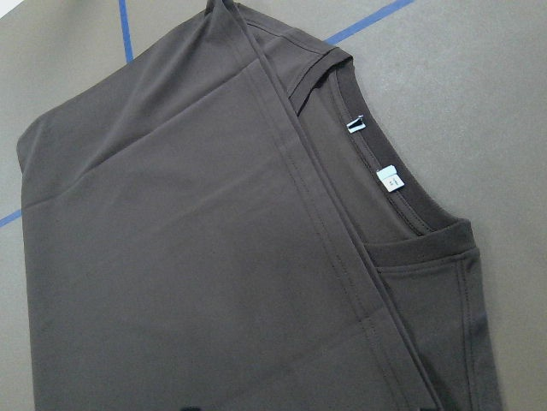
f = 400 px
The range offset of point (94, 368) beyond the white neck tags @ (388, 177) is 0.05 m.
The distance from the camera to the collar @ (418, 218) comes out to 0.27 m.
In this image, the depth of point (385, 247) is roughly 0.27 m.
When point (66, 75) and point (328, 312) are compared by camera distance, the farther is point (66, 75).
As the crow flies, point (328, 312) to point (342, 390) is 0.05 m.
